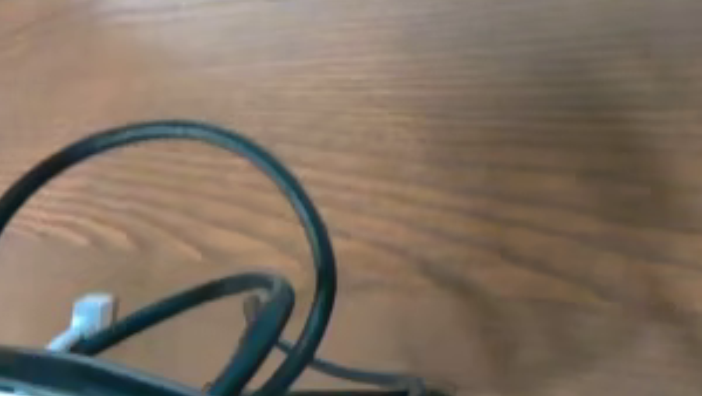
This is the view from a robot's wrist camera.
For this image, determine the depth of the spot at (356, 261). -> Roughly 39.6 cm.
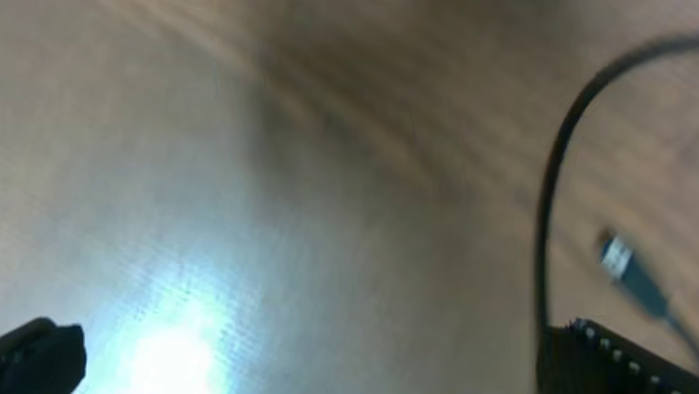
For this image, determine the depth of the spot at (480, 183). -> Roughly 23.2 cm.
